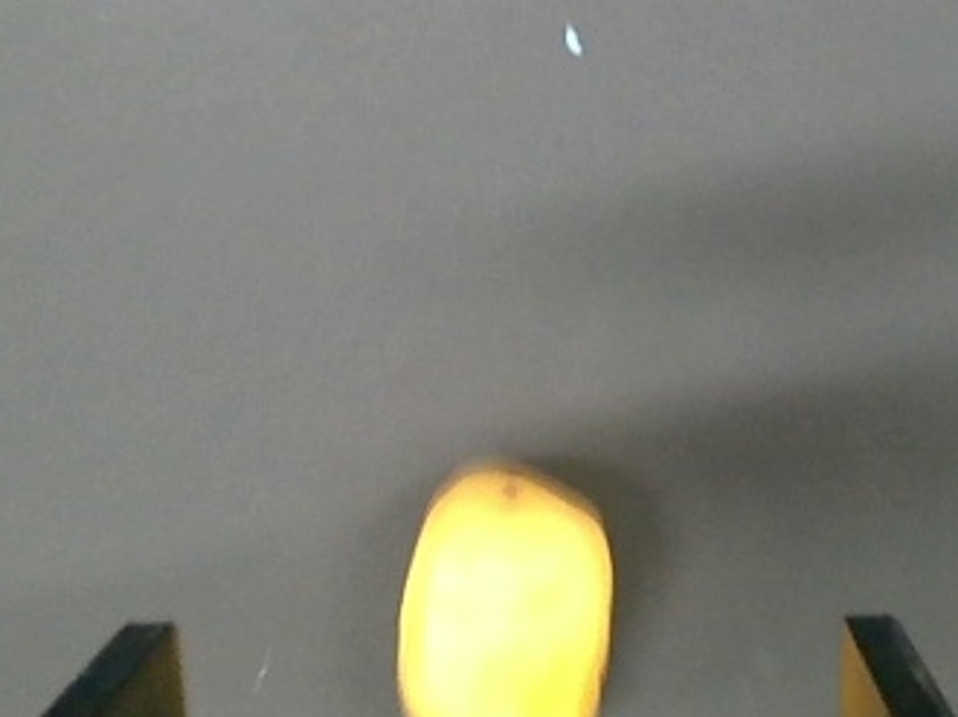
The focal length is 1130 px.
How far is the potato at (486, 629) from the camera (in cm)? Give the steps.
Physical span ≈ 5.9 cm
Opposite edges: (397, 622), (612, 640)
Span in pixels = sqrt((612 - 397)^2 + (640 - 622)^2) = 216 px
Distance from the camera = focal length * physical span / span in pixels = 1130 * 5.9 / 216 = 30.9 cm
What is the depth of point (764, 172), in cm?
32.6
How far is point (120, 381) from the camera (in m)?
0.338
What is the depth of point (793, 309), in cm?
33.5
